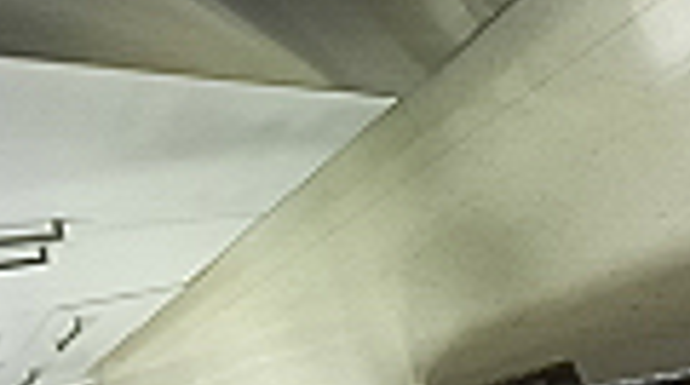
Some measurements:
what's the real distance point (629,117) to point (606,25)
The distance is about 138 mm.
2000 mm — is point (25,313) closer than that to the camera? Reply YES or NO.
YES.
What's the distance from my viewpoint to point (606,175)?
Approximately 738 mm.
